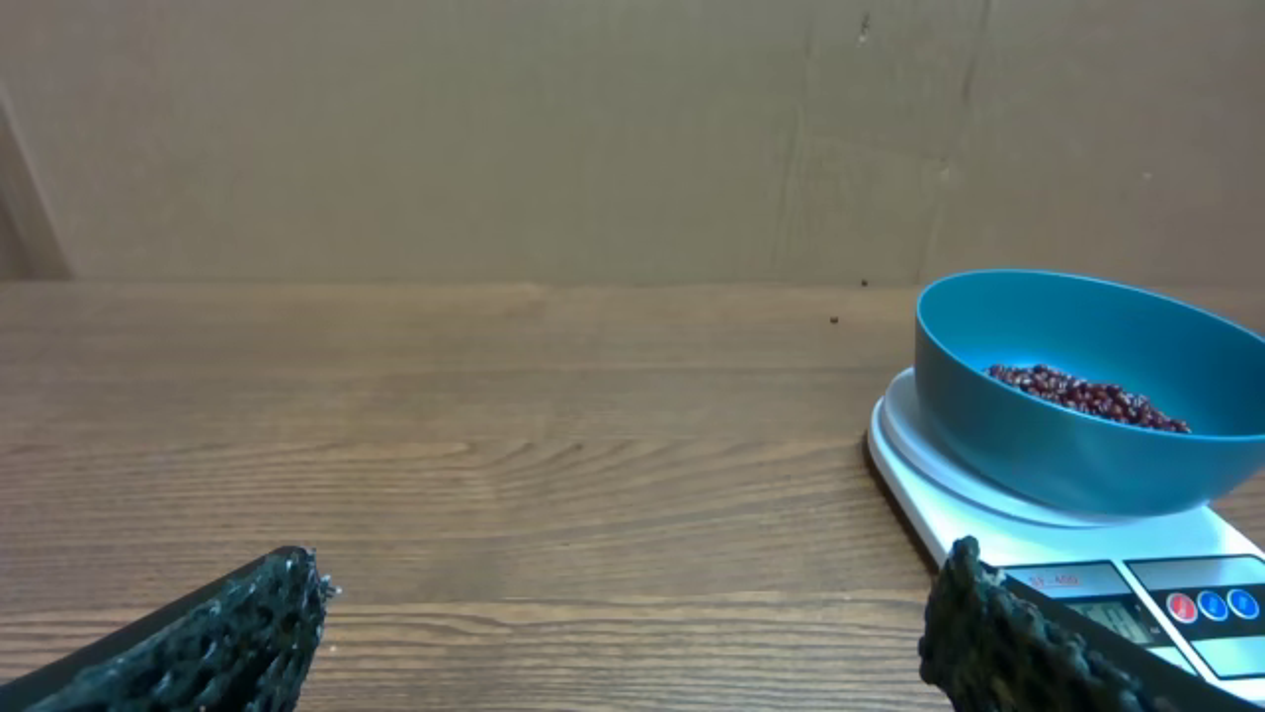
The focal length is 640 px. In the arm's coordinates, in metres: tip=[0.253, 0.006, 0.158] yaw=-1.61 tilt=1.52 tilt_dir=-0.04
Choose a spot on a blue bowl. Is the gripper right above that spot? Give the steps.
Blue bowl: at (1117, 335)
Where the gripper would land: below the picture
Error right in the picture ~ 0.288 m
Error up in the picture ~ 0.269 m
Picture right, in the arm's axes = (cos(yaw), sin(yaw)) = (cos(-1.61), sin(-1.61)) = (-0.039, -0.999)
Picture up, in the arm's axes = (-sin(yaw), cos(yaw)) = (0.999, -0.039)
Move = error right * picture right + error up * picture up = 0.288 * (-0.039, -0.999) + 0.269 * (0.999, -0.039) = (0.257, -0.298) m
Goal = tip + move = (0.253, 0.006) + (0.257, -0.298) = (0.510, -0.292) m
Distance to move = sqrt(0.257**2 + (-0.298)**2) = 0.394 m
Lined up (within 0.02 m)? 0.394 >= 0.02, so no
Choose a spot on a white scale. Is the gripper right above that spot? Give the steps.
White scale: at (1161, 574)
Where the gripper would land: below the picture
Error right in the picture ~ 0.248 m
Error up in the picture ~ 0.142 m
Picture right, in the arm's axes = (cos(yaw), sin(yaw)) = (cos(-1.61), sin(-1.61)) = (-0.039, -0.999)
Picture up, in the arm's axes = (-sin(yaw), cos(yaw)) = (0.999, -0.039)
Move = error right * picture right + error up * picture up = 0.248 * (-0.039, -0.999) + 0.142 * (0.999, -0.039) = (0.132, -0.253) m
Goal = tip + move = (0.253, 0.006) + (0.132, -0.253) = (0.385, -0.247) m
Distance to move = sqrt(0.132**2 + (-0.253)**2) = 0.285 m
Lined up (within 0.02 m)? 0.285 >= 0.02, so no
